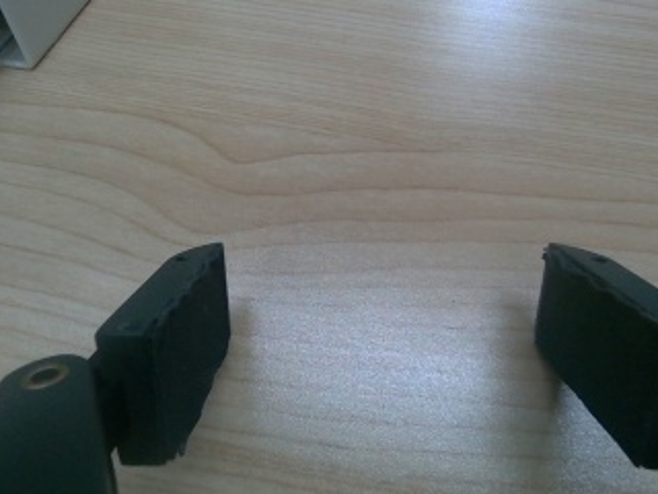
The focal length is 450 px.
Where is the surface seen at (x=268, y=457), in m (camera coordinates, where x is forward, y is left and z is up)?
(0.095, 0.013, -0.045)

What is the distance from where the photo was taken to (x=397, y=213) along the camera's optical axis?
4.86 inches

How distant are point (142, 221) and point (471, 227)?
0.296 feet

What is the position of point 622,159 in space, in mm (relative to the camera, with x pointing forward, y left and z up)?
(130, -88, 26)

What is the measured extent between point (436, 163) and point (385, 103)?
0.028 meters

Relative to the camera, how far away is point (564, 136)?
0.135 m

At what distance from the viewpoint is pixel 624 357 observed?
0.222 ft

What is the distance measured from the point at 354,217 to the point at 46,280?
0.268ft

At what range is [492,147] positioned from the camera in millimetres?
134

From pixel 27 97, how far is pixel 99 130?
1.22 inches

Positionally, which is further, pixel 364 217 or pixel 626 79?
pixel 626 79

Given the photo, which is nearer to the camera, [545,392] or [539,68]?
[545,392]

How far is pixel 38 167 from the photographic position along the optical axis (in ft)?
0.440

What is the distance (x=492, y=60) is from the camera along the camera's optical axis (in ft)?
0.497

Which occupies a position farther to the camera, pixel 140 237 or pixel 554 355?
pixel 140 237

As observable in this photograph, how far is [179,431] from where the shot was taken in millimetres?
70

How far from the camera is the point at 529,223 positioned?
12.1 cm

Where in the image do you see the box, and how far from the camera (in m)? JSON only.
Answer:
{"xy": [3, 25], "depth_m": 0.149}
